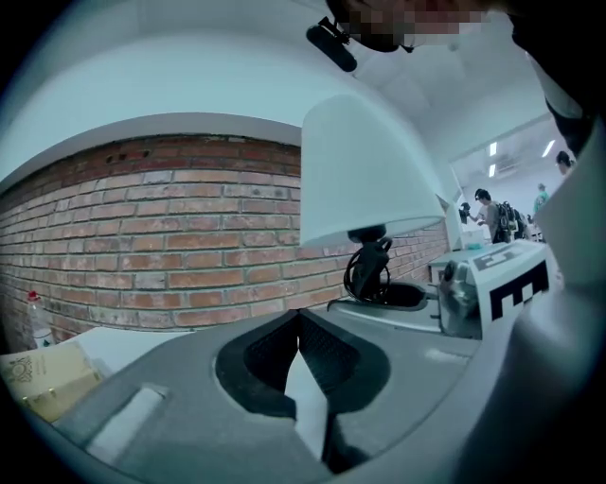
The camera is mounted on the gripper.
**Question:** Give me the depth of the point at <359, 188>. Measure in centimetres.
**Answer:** The estimated depth of the point at <359, 188> from the camera is 10.4 centimetres.

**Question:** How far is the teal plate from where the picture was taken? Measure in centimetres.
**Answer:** I can't tell, because I don't see any teal plate.

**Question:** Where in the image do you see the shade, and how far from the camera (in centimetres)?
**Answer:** <365, 176>, 10.2 centimetres

